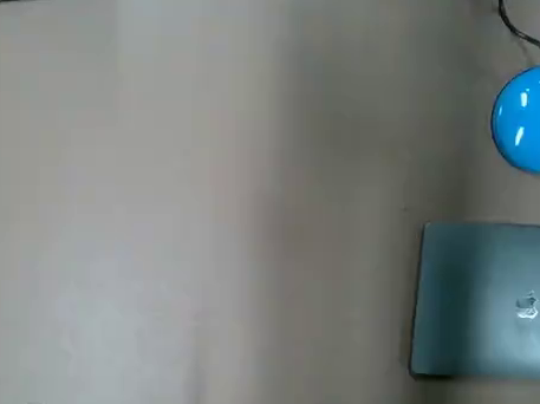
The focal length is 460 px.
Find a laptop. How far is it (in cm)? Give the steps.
Position in the image: (501, 295)
Edge pixels: (498, 377), (502, 225)
Apparent span = sqrt((502 - 498)**2 + (377 - 225)**2) = 152 px
Actual span ~ 21.5 cm
Depth = focal length * actual span / apparent span = 460 * 21.5 / 152 = 65.1 cm
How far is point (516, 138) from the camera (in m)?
0.605
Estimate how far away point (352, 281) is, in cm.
63.2
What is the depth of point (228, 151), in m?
0.614
